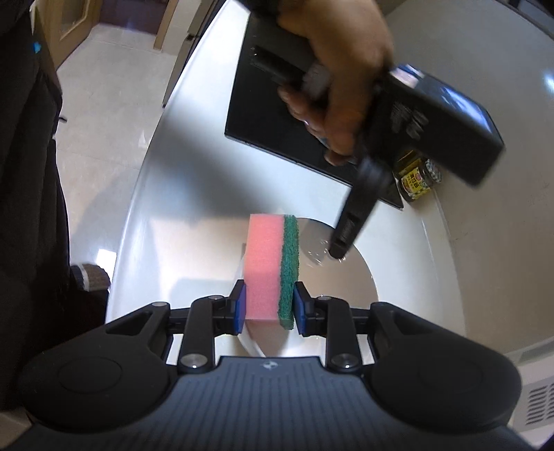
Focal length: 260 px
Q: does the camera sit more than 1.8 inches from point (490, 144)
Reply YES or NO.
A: YES.
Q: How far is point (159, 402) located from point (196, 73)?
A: Approx. 19.5 inches.
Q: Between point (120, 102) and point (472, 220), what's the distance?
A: Approx. 67.7 inches.
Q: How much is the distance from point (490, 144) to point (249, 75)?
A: Approx. 18.9 inches.
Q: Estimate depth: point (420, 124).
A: Approx. 4.6 inches.
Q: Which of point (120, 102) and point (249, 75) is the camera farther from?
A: Point (120, 102).
